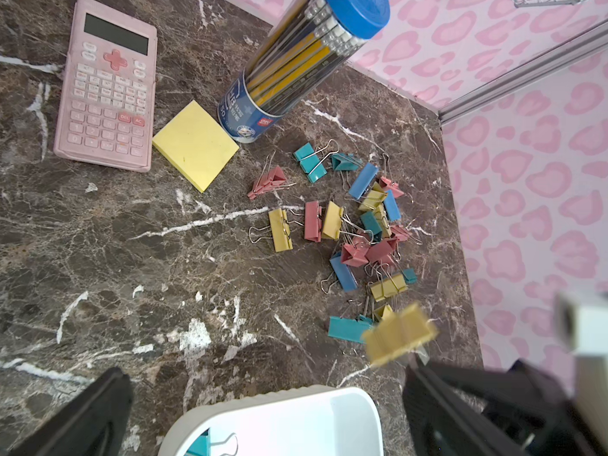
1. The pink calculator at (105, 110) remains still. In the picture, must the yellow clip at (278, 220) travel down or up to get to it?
up
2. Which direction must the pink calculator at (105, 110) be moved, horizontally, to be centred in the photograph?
right
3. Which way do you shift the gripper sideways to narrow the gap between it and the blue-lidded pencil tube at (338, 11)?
right
